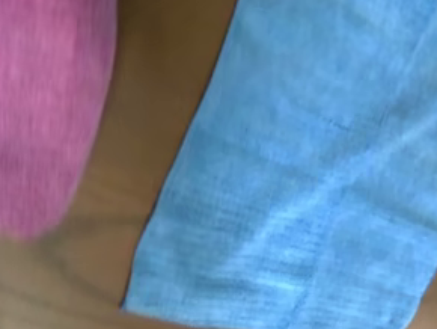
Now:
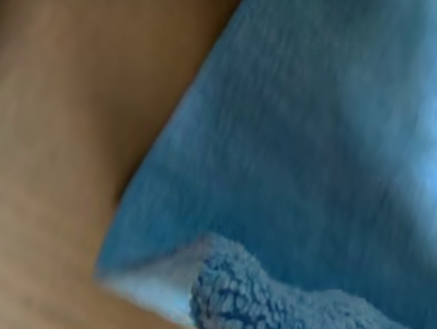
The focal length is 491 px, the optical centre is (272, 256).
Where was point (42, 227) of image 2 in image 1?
[146, 146]
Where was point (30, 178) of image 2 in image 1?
[136, 124]
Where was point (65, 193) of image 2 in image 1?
[152, 128]
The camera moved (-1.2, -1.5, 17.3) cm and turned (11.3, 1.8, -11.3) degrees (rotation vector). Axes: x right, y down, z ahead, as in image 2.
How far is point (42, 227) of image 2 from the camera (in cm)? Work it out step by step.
Match in image 1: (146, 146)
Lens distortion: small
Without the rotation = (146, 146) rotated by (-11.3, -1.8, 11.3) degrees = (148, 220)
Shift in x = 148 - 42 = 106 px
Pixels from centre = 148 - 272 = -124 px
Depth = (focal length * move right - pixels from centre * move ahead) / shift = (491 * (-1.2) - (-124) * 17.3) / 106 = (-589.2 - (-2145.2)) / 106 = 1556 / 106 = 14.7 cm
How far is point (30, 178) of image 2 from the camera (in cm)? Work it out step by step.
Match in image 1: (136, 124)
Lens distortion: small
Without the rotation = (136, 124) rotated by (-11.3, -1.8, 11.3) degrees = (143, 198)
Shift in x = 143 - 30 = 113 px
Pixels from centre = 143 - 272 = -129 px
Depth = (focal length * move right - pixels from centre * move ahead) / shift = (491 * (-1.2) - (-129) * 17.3) / 113 = (-589.2 - (-2231.7)) / 113 = 1642.5 / 113 = 14.5 cm
